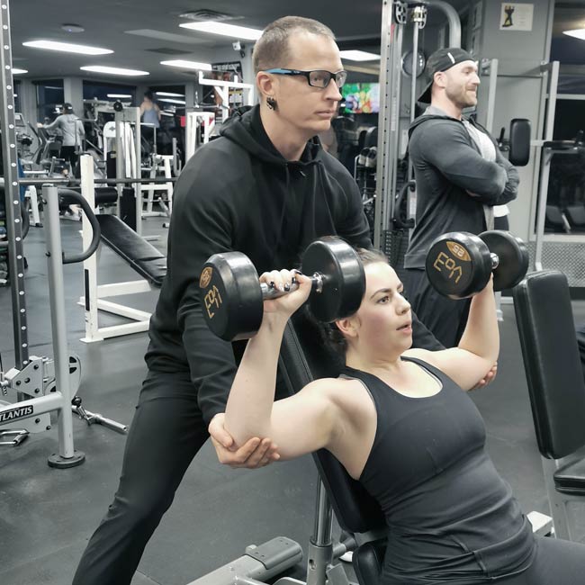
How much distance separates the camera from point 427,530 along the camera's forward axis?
1102 millimetres

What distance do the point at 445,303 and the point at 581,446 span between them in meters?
0.86

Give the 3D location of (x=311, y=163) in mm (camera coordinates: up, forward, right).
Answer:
(283, 1463, 42)

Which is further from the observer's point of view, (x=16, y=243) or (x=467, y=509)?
(x=16, y=243)

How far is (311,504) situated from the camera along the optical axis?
7.36 feet

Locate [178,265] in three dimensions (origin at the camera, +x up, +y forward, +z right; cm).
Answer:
(5, 126, -22)

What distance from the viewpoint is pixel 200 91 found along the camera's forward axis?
1433 centimetres

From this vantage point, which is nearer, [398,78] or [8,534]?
[8,534]

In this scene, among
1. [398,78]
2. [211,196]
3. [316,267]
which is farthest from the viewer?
[398,78]

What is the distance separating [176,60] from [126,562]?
1186cm

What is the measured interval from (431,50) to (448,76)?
700 centimetres

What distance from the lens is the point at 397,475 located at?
1113 mm

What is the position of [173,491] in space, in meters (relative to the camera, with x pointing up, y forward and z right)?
(-0.40, 1.34, -0.24)

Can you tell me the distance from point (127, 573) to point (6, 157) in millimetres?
1576

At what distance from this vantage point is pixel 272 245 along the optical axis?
141cm

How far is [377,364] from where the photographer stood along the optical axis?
124cm

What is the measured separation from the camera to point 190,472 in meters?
2.48

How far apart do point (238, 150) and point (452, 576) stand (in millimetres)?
880

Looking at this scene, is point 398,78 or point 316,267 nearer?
point 316,267

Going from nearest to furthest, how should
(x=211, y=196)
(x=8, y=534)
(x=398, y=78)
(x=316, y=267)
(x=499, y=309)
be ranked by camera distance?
(x=316, y=267) → (x=211, y=196) → (x=8, y=534) → (x=398, y=78) → (x=499, y=309)

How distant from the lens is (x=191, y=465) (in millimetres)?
2514

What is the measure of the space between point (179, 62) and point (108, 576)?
12115 mm

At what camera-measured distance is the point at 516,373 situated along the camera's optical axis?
361cm
